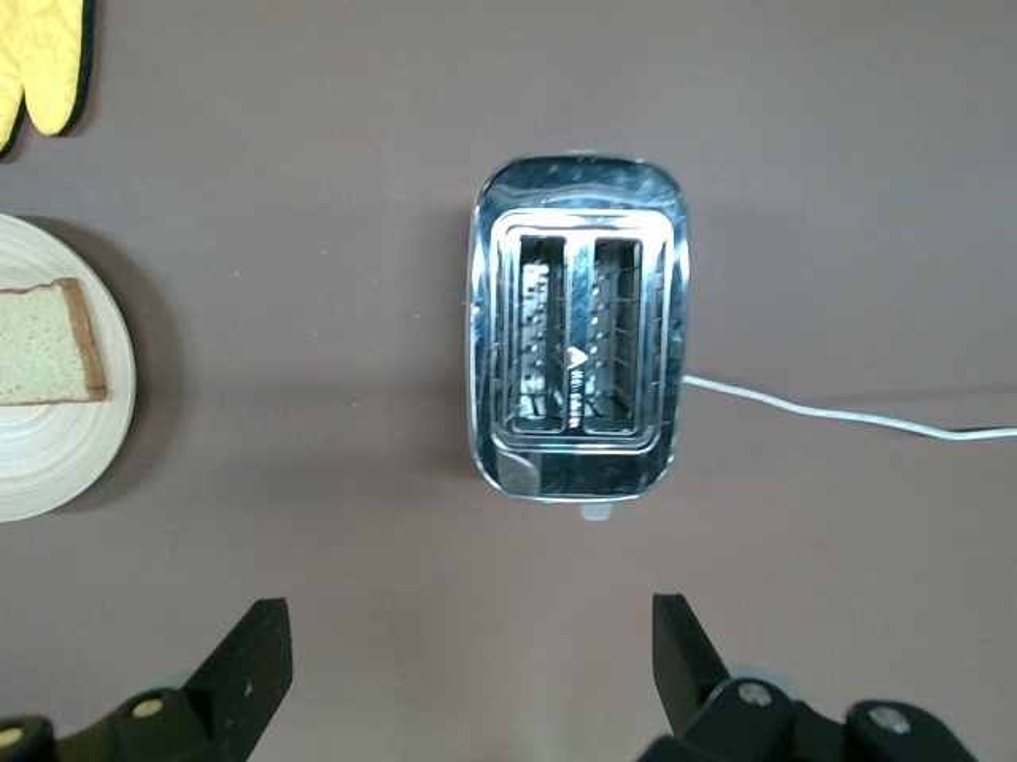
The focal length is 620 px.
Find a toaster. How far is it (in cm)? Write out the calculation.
Pixel: (576, 370)
Edge pixels: (570, 500), (582, 156)
Size in the image = sqrt((582 - 570)^2 + (500 - 156)^2) = 344 px
Actual size: about 24.5 cm
Depth = focal length * actual size / size in the image = 620 * 24.5 / 344 = 44.2 cm
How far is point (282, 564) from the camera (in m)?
0.644
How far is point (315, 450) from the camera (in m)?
0.626
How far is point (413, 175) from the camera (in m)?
0.585
